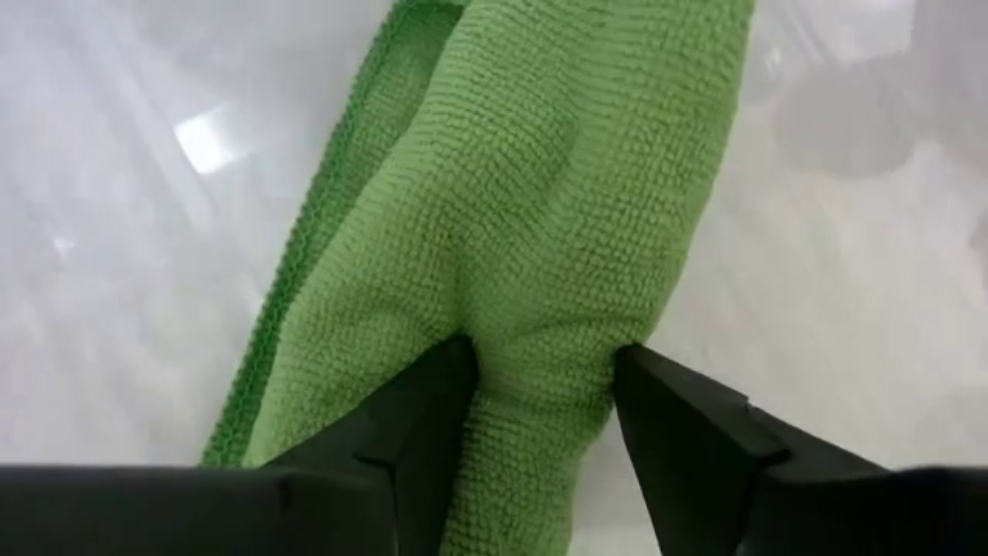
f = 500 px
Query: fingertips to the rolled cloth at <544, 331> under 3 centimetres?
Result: yep
